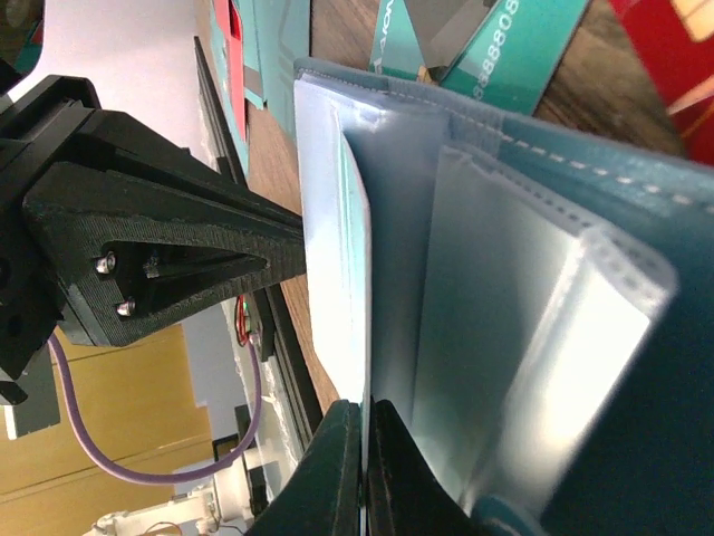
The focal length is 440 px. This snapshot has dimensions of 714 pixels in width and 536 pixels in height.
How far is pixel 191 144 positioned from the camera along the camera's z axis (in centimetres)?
65.5

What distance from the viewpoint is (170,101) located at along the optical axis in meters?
0.59

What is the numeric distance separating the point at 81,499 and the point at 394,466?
146.11 inches

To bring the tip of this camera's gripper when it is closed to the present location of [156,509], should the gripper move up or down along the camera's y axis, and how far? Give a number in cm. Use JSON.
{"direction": "down", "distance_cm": 46.3}

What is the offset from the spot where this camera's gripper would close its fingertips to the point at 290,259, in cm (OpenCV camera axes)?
(-2.3, -3.7, 5.3)

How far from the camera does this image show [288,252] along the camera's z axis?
146 mm

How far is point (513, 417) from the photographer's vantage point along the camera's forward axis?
0.07 meters

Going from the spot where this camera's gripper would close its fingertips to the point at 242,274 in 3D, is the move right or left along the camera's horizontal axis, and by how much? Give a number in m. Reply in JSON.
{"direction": "left", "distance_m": 0.041}

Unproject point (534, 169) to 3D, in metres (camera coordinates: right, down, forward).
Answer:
(0.025, -0.014, 0.061)

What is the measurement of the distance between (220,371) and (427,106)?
12.221 ft

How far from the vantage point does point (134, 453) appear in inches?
122.31

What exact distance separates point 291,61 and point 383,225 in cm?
10.8

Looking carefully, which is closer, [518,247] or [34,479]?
[518,247]

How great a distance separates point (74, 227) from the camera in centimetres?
11.6

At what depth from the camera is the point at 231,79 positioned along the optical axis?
11.50 inches

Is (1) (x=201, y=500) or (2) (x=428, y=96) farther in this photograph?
(1) (x=201, y=500)

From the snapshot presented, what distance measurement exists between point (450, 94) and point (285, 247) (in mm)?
82

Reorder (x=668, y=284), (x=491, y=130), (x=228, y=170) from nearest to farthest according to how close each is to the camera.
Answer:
(x=668, y=284), (x=491, y=130), (x=228, y=170)

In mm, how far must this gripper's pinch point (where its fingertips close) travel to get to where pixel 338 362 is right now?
33

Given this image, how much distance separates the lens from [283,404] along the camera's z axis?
1.139 feet

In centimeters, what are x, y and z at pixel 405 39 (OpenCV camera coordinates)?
(1.1, -4.8, 9.0)

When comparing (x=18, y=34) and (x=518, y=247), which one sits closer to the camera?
(x=518, y=247)

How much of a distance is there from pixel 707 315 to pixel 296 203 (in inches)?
7.04

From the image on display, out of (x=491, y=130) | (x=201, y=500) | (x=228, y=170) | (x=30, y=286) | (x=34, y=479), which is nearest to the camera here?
(x=491, y=130)

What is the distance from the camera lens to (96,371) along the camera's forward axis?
3365 mm

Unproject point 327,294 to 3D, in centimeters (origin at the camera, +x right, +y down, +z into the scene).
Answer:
(-0.8, 0.7, 12.2)

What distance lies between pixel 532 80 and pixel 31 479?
3886 mm
